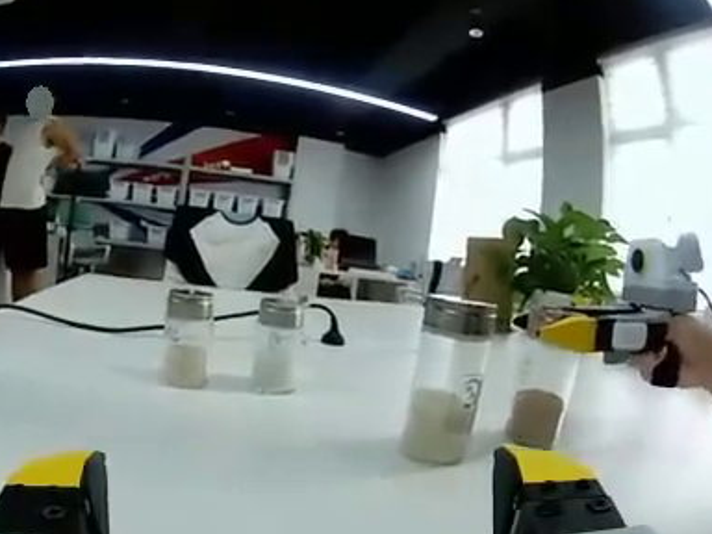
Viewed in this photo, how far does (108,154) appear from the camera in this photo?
4173 mm

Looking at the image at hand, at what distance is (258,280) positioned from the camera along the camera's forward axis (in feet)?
4.292

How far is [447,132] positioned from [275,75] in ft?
6.659

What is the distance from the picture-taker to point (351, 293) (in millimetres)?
3952

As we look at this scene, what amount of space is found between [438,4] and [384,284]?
7.692 ft

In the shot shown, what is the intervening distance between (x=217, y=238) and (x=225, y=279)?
153 mm

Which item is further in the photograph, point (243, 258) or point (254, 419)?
point (243, 258)

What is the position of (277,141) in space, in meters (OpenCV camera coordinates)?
(-1.028, -1.698, 5.029)

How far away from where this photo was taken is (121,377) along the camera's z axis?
1.023 feet

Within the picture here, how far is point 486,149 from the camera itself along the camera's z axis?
362.7 centimetres

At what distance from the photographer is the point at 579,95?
98.33 inches

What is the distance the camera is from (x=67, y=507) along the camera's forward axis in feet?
0.197

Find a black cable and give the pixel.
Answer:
[95,325]

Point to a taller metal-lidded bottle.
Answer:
(451, 382)

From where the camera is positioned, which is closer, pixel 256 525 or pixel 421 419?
pixel 256 525

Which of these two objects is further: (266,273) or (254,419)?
(266,273)

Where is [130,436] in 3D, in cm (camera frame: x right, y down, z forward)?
(-15.1, 11.6, 21.6)

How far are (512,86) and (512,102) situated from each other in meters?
0.181

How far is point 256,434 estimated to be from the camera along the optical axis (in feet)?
0.873
